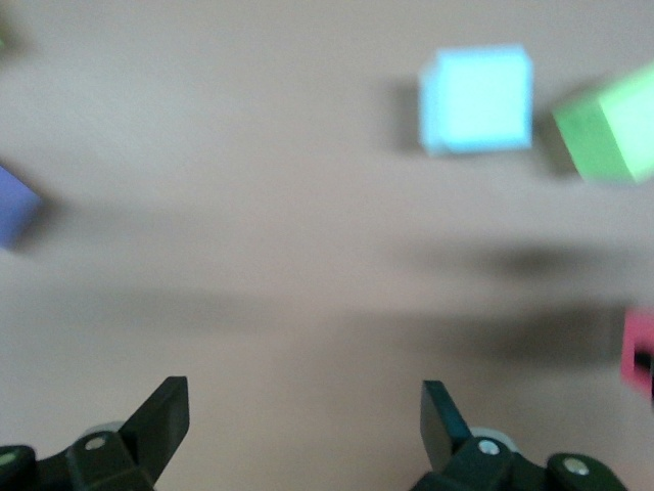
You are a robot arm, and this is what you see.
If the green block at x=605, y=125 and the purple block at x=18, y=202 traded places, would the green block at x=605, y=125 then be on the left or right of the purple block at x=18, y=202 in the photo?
left
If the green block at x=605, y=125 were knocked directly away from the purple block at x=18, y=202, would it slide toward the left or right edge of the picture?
right
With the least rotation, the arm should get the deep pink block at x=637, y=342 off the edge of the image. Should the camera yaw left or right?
left
